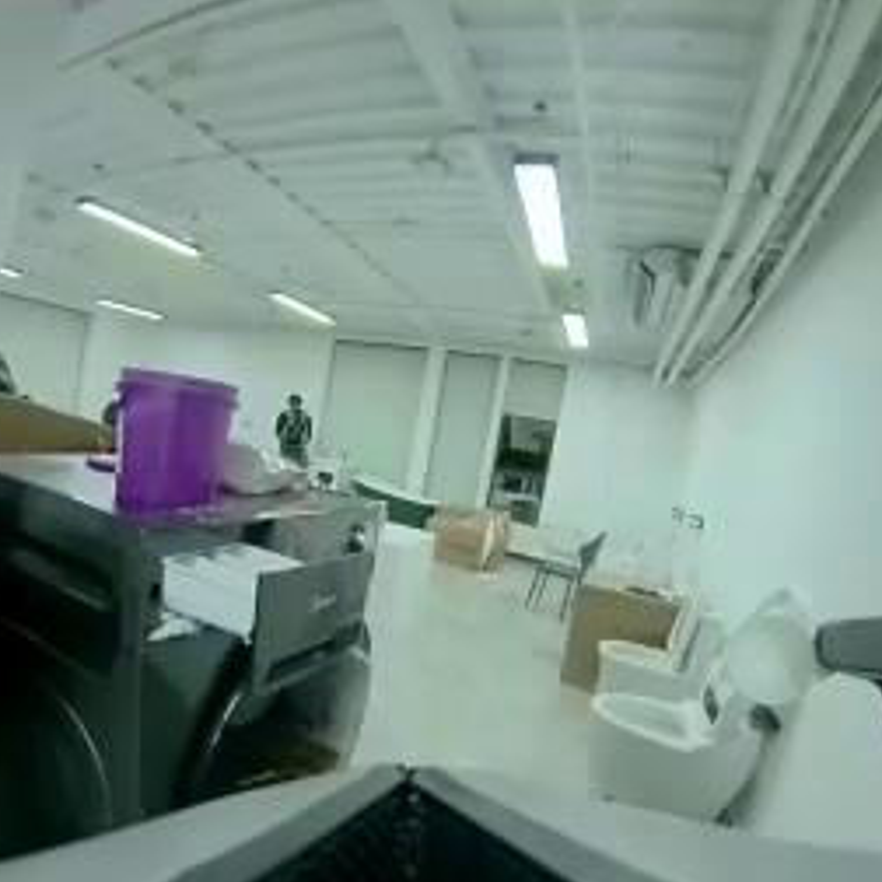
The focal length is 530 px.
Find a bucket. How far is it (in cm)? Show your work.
Position in the image: (176, 421)
Edges: (122, 438), (226, 442)
Apparent span = √((226 - 122)² + (442 - 438)²) = 104 px
Physical span ≈ 13.3 cm
Distance = focal length · physical span / apparent span = 530 · 13.3 / 104 = 67.8 cm
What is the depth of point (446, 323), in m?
4.640
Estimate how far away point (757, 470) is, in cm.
251.1
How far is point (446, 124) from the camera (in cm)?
218.2
